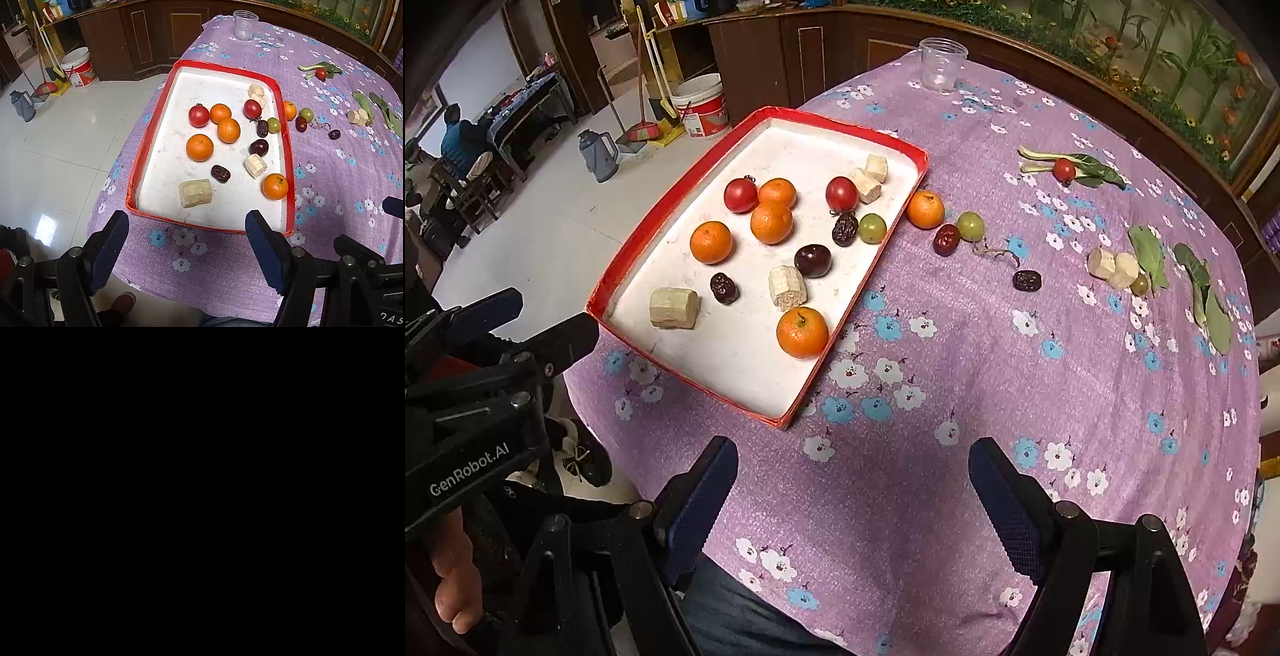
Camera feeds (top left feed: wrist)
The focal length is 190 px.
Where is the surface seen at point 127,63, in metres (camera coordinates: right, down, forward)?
(-0.614, -0.849, 1.371)

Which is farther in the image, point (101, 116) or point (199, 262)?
point (101, 116)

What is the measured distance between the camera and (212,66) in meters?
0.344

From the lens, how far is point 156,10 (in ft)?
3.497

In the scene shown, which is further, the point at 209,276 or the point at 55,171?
the point at 55,171

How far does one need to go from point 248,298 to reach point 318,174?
21.5 centimetres

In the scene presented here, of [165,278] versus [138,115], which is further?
[138,115]

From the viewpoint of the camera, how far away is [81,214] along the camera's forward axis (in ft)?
3.178

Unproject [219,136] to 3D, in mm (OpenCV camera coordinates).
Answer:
(26, -39, 275)

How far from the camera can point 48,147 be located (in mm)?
1182

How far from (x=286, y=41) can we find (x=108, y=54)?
141.3 cm

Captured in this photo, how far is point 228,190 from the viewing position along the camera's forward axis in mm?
251

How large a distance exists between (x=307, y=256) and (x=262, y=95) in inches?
12.26

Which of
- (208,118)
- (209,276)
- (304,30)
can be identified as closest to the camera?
(209,276)

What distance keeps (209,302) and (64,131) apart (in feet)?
5.285

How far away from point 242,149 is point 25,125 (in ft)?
6.991

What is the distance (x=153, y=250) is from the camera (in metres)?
0.205

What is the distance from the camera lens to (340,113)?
0.352 m

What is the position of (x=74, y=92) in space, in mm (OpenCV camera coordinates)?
(-1232, -701, 1491)

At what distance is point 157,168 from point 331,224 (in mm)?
273

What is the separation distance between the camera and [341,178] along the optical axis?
10.68 inches

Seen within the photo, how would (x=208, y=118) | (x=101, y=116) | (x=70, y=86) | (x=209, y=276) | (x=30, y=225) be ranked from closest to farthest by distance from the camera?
1. (x=209, y=276)
2. (x=208, y=118)
3. (x=30, y=225)
4. (x=101, y=116)
5. (x=70, y=86)

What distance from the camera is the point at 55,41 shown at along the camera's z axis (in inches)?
46.09
